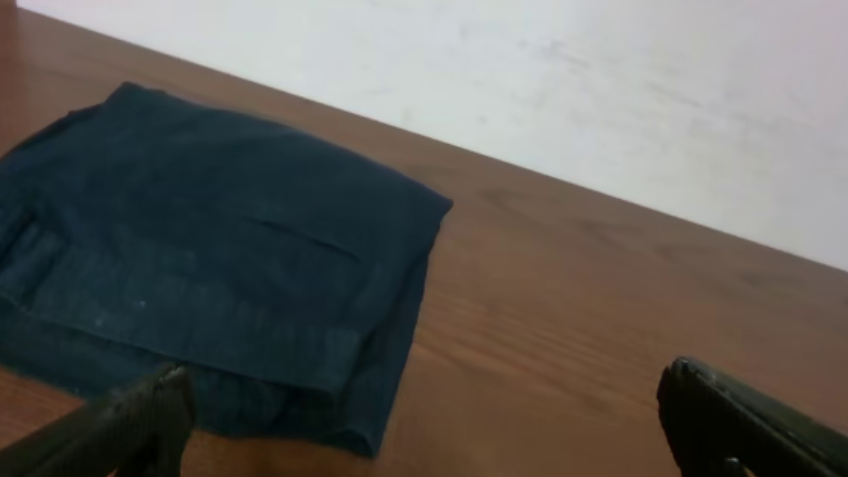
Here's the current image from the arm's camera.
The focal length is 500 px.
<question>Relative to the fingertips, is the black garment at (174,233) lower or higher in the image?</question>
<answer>Higher</answer>
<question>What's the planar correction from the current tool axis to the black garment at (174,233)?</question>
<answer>Left: 14.3 centimetres, then down: 6.3 centimetres</answer>
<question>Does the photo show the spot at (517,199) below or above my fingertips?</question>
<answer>Above</answer>
